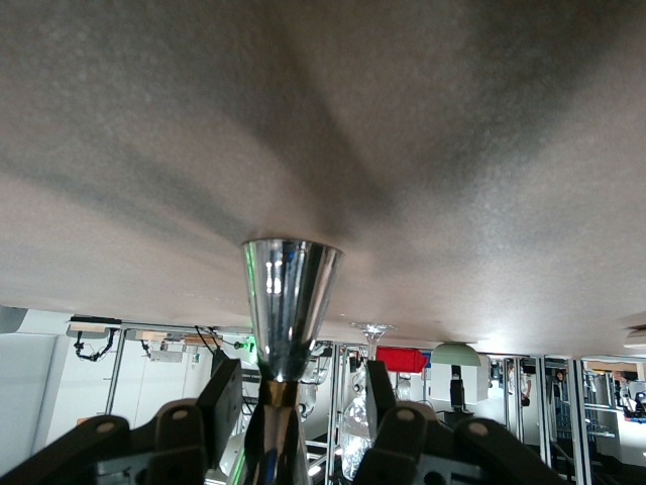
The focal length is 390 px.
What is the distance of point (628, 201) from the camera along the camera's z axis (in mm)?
85

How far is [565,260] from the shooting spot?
0.136m

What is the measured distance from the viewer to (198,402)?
0.408 ft

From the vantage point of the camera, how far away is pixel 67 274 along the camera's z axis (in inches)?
9.96

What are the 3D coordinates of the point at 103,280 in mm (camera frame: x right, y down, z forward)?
(-153, 23, 267)

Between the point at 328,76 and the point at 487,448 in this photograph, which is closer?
the point at 328,76

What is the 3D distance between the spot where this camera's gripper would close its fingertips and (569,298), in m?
0.156

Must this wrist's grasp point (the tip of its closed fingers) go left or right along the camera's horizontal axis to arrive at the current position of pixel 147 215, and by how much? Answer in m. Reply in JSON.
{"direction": "left", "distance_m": 0.044}

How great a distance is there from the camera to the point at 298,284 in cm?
13.4

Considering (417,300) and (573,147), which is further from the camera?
(417,300)

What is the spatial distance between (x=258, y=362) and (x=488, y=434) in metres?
0.078

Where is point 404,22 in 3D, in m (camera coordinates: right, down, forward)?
(0.009, -0.026, 0.044)

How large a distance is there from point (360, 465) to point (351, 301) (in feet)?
0.670

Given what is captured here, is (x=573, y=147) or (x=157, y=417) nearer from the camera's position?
(x=573, y=147)

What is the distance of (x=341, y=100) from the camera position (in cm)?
5.8

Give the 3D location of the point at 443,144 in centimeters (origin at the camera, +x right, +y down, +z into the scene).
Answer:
(2.0, -1.8, 6.8)

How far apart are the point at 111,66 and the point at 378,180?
52 mm

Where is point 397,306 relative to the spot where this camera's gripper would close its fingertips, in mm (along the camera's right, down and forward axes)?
(65, -16, 136)

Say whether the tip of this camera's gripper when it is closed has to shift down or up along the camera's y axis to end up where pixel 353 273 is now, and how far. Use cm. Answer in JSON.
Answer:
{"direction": "up", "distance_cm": 5.0}

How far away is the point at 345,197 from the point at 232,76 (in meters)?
0.045

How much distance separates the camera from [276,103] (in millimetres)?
60

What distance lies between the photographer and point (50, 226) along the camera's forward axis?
13.9 centimetres

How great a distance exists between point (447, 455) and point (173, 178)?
0.100 m

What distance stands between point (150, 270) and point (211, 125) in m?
0.173

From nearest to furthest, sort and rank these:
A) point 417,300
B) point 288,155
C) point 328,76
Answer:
point 328,76 → point 288,155 → point 417,300

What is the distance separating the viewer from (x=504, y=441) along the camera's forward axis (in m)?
0.102

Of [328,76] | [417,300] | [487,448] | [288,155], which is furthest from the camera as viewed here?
[417,300]
